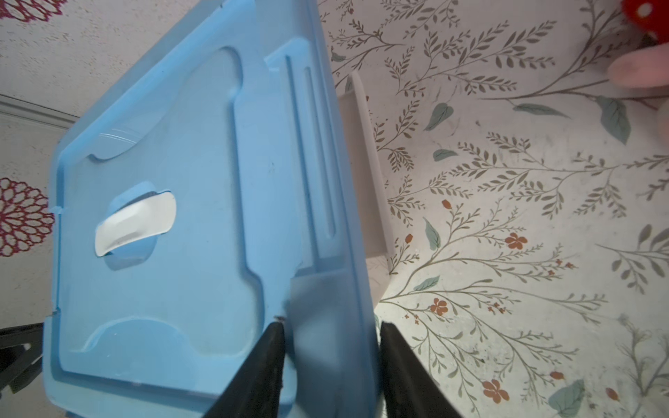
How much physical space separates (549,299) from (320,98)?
24.2 cm

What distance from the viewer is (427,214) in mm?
247

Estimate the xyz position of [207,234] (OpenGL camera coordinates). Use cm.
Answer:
(-6.8, -1.6, -12.6)

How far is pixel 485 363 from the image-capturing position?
0.214 m

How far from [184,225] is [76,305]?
147 mm

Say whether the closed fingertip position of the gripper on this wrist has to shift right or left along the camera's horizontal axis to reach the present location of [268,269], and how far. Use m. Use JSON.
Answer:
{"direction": "left", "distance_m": 0.028}

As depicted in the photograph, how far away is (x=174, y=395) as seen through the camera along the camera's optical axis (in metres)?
0.126

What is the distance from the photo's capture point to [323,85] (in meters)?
0.101

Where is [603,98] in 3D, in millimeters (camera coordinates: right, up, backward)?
(220, 80, -189)

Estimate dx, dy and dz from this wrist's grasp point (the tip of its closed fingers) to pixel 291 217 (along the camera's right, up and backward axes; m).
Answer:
(-0.017, 0.045, -0.008)

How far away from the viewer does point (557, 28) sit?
20.6 cm

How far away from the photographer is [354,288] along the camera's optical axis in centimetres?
8.1

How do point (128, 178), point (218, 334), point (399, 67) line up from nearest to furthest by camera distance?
point (218, 334) < point (128, 178) < point (399, 67)

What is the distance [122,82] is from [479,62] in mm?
319

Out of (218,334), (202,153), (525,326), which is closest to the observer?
(218,334)

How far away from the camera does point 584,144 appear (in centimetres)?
19.3

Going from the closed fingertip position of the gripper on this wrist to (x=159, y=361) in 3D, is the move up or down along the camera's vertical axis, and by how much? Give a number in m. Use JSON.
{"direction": "down", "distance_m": 0.035}

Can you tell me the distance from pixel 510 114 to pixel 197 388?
30.6 centimetres

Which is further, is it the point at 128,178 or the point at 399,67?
the point at 399,67

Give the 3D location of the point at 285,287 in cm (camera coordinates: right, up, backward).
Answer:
(-2.0, -3.4, -10.0)

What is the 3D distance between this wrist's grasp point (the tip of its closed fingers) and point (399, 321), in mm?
187

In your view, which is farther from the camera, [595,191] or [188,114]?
[595,191]

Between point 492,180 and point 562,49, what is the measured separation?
117 mm

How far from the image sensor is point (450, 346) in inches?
8.97

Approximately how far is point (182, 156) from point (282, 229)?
3.55 inches

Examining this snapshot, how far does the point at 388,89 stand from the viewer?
27.7 cm
